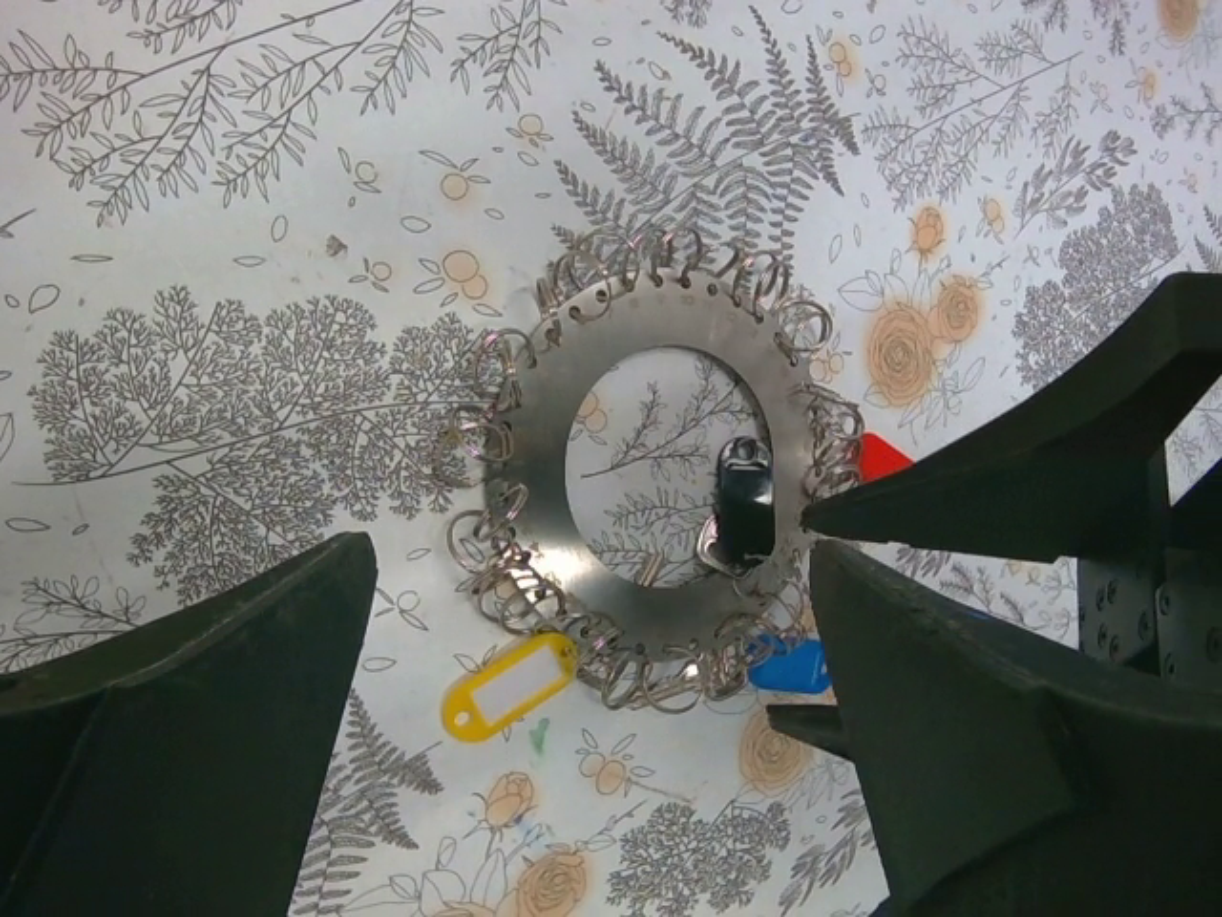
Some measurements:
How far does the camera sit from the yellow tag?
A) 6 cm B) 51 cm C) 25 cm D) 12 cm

C) 25 cm

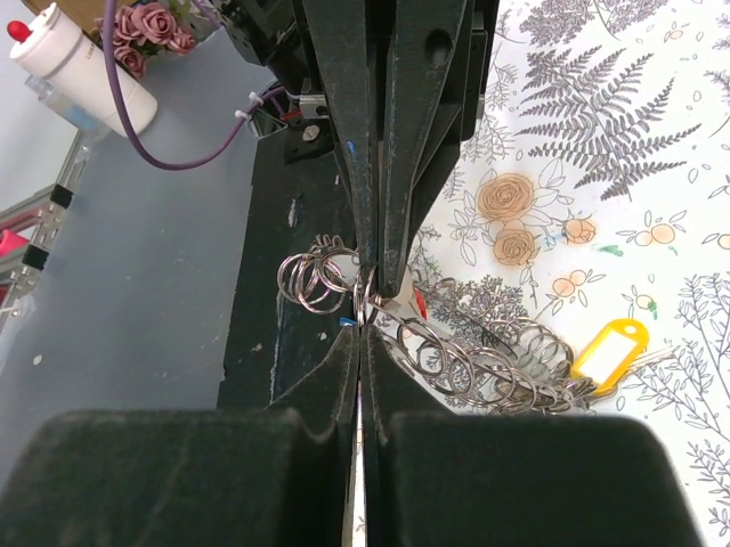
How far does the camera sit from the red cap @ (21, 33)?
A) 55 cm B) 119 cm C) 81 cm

A) 55 cm

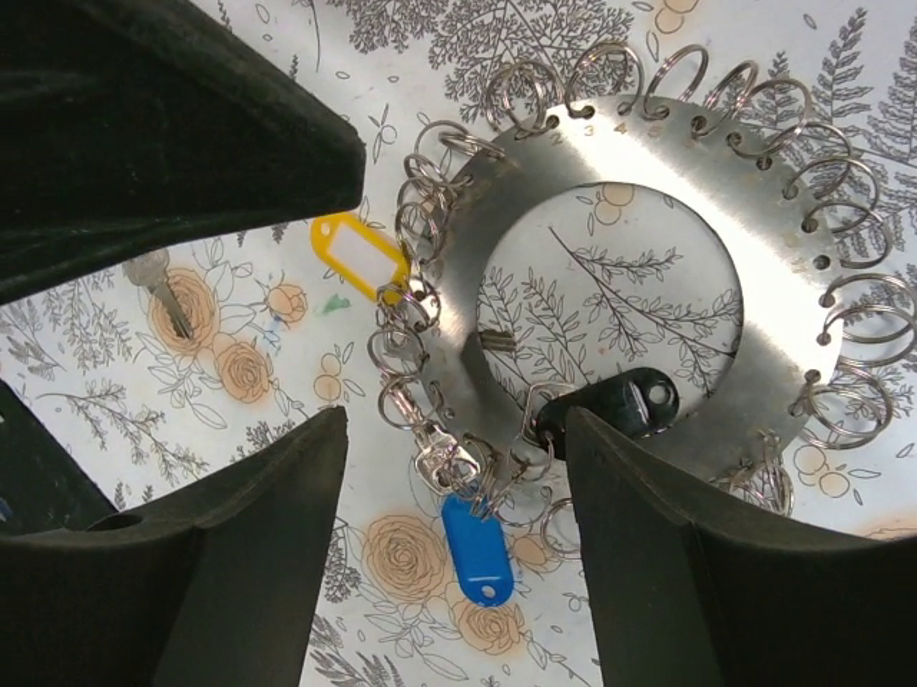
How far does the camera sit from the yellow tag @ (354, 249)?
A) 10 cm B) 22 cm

B) 22 cm

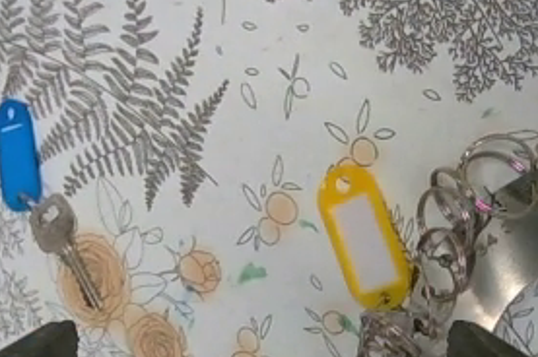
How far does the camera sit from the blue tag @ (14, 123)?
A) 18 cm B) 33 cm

B) 33 cm

